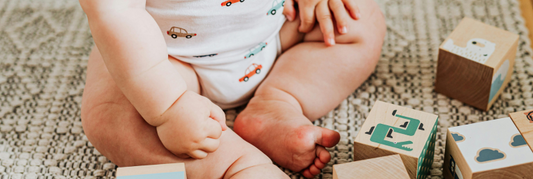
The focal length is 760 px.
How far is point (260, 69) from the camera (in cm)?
65.9
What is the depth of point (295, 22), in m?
0.667
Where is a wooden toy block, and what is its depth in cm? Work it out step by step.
Pixel: (476, 63)
Endpoints: (456, 98), (495, 27)
Size in pixels = √((495 − 456)² + (98 − 27)²) = 81 px
Physical size ≈ 6.8 cm
Distance = focal length × physical size ÷ size in pixels = 760 × 6.8 ÷ 81 = 63.8 cm
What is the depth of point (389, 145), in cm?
55.6
